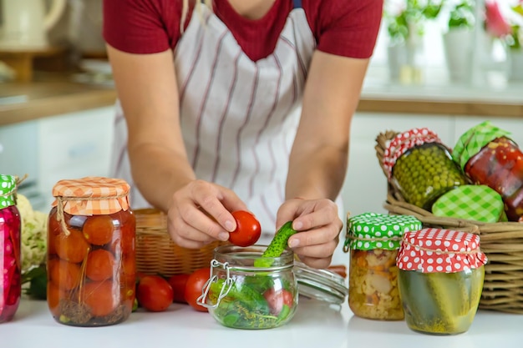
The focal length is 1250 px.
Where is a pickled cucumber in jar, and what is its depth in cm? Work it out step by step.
Location: (440, 279)
Endpoints: (439, 334), (442, 229)
Size in the image = sqrt((442 - 439)^2 + (334 - 229)^2) = 105 px
True size ≈ 12.2 cm
Depth = focal length * true size / size in the image = 1250 * 12.2 / 105 = 145.2 cm
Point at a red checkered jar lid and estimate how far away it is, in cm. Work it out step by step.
Location: (439, 251)
Endpoints: (398, 251), (485, 255)
Size in the image = sqrt((485 - 398)^2 + (255 - 251)^2) = 87 px
True size ≈ 10.1 cm
Depth = focal length * true size / size in the image = 1250 * 10.1 / 87 = 145.1 cm
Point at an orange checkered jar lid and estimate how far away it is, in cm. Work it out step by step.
Location: (91, 195)
Endpoints: (53, 195), (128, 195)
Size in the image = 128 - 53 = 75 px
True size ≈ 8.7 cm
Depth = focal length * true size / size in the image = 1250 * 8.7 / 75 = 145.0 cm
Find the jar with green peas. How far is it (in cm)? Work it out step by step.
Location: (421, 167)
Endpoints: (394, 137), (444, 193)
Size in the image = sqrt((444 - 394)^2 + (193 - 137)^2) = 75 px
True size ≈ 9.8 cm
Depth = focal length * true size / size in the image = 1250 * 9.8 / 75 = 163.3 cm
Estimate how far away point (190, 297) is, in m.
1.57
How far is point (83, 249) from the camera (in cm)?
145.9
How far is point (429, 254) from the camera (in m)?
1.45
